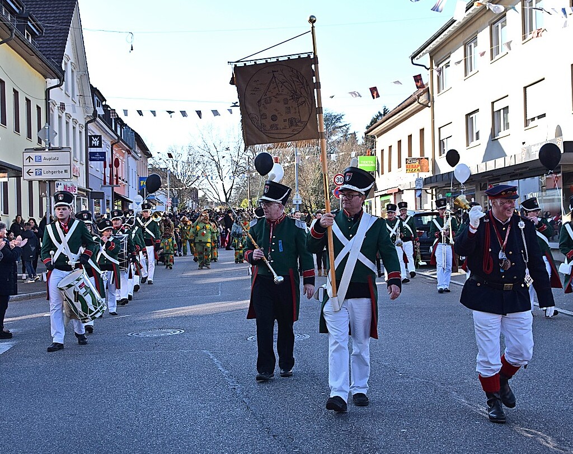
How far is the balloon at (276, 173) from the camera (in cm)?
885.2
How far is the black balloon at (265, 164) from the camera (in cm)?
1068.8
